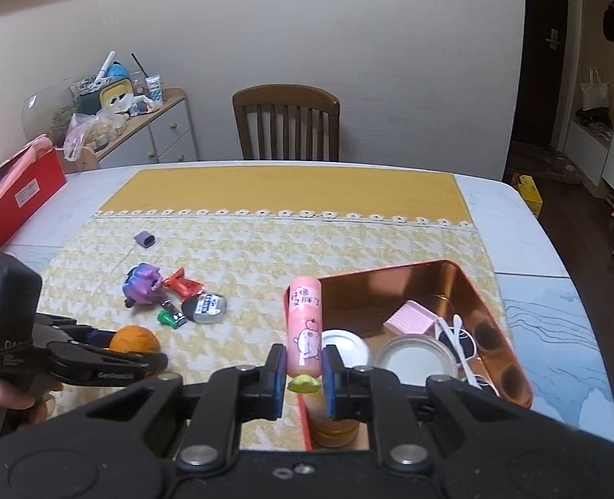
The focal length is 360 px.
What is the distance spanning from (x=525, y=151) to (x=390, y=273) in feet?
9.25

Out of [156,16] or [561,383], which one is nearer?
[561,383]

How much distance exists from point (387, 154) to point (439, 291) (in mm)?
1062

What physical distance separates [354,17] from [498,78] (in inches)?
22.15

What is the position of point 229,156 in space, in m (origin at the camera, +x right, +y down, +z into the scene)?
(-0.327, -0.394, 1.443)

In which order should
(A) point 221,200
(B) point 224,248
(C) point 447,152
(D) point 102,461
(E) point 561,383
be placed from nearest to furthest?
(D) point 102,461 < (E) point 561,383 < (B) point 224,248 < (A) point 221,200 < (C) point 447,152

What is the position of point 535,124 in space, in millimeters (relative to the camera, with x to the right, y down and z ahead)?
(1944, -1093, 2455)

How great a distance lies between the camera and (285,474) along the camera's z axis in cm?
5.1

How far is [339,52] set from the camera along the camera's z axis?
3.678ft

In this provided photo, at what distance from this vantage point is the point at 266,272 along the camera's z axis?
0.45 m

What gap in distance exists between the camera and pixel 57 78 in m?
0.91

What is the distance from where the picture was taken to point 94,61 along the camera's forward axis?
3.567 feet

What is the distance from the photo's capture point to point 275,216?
548mm

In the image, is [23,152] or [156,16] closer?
[23,152]

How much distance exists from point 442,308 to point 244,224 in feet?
1.03

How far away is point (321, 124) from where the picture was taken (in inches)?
46.12

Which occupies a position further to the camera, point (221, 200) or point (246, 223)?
point (221, 200)

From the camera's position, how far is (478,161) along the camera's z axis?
1.28 m

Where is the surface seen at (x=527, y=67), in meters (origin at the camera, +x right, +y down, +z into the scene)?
(1.764, -1.496, 2.182)

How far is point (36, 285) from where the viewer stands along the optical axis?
0.606 feet

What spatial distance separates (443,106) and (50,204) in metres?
1.29

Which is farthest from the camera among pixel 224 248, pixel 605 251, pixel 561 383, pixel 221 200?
pixel 605 251

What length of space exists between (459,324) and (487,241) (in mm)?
206
